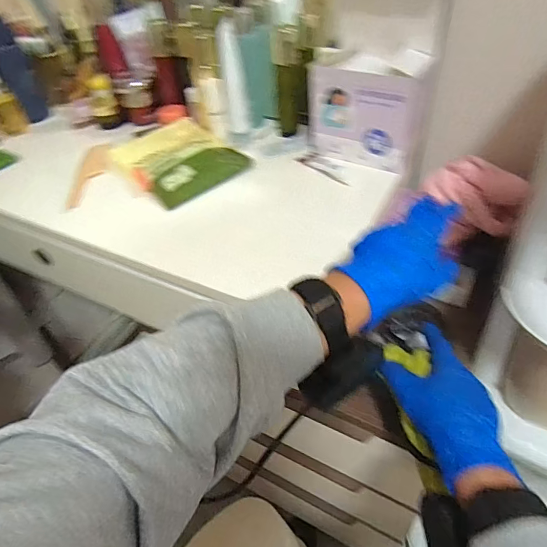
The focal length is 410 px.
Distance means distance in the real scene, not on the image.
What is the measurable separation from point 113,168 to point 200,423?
50.1cm

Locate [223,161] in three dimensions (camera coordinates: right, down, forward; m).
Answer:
(-0.075, -0.168, 0.613)

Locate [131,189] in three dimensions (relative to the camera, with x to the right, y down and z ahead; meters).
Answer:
(-0.204, -0.121, 0.589)

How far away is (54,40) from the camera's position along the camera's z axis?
79.8 centimetres

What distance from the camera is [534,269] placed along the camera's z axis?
0.385m

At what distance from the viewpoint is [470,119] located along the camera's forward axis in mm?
590

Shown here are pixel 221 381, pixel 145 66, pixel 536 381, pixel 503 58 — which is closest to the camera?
pixel 221 381

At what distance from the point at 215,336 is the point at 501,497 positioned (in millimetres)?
238

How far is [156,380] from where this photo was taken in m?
0.245

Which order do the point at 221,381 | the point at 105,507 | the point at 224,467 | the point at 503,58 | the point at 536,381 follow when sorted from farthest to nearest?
1. the point at 503,58
2. the point at 536,381
3. the point at 224,467
4. the point at 221,381
5. the point at 105,507

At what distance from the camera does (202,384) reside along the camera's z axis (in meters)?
0.253

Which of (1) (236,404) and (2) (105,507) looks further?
(1) (236,404)

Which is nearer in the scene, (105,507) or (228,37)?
(105,507)

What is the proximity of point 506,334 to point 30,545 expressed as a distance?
1.504 feet

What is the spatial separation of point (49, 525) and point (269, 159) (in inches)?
21.12

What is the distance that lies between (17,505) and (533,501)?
34.2 centimetres

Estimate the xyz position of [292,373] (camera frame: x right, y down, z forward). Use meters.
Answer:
(0.013, 0.072, 0.294)

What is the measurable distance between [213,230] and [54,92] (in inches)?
21.94

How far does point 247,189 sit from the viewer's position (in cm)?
57.7

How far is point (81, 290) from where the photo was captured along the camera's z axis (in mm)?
627

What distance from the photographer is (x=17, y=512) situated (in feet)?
0.541

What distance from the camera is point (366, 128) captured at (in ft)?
1.859

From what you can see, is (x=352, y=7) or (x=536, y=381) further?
(x=352, y=7)
